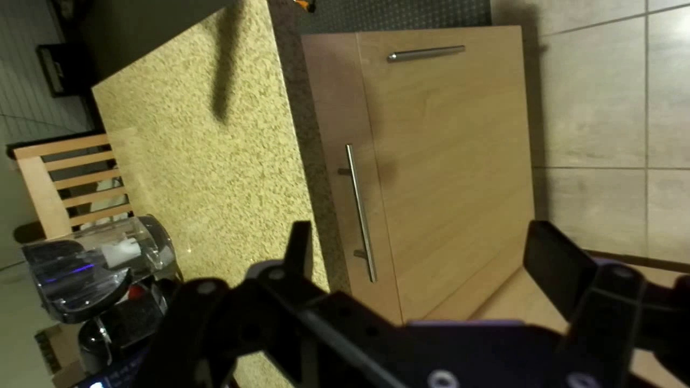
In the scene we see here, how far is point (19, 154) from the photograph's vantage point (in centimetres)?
116.7

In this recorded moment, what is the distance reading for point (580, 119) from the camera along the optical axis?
101.0cm

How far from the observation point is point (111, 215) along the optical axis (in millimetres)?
1189

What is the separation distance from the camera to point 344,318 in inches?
3.49

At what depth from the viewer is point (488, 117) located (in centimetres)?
86.4

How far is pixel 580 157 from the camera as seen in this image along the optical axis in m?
1.035

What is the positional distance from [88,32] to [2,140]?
1.246 metres

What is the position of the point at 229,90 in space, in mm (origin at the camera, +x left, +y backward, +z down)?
(164, -549, -145)

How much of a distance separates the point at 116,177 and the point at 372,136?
107.7 cm

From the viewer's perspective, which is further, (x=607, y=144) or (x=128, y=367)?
(x=607, y=144)

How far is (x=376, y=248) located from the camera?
0.631 meters

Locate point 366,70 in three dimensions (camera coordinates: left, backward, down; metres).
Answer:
(-0.029, -0.595, -0.188)

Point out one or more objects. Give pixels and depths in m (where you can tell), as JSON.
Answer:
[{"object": "granite countertop", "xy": [215, 161], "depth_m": 0.646}, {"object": "clear-bodied appliance", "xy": [102, 263]}, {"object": "cabinet door", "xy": [453, 161], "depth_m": 0.776}, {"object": "chair", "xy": [51, 194], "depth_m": 1.223}]

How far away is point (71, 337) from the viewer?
136.0 centimetres

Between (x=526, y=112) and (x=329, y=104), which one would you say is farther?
(x=526, y=112)

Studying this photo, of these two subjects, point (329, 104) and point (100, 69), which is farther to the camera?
point (100, 69)

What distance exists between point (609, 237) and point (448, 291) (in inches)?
21.77

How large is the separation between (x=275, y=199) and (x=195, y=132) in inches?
8.82
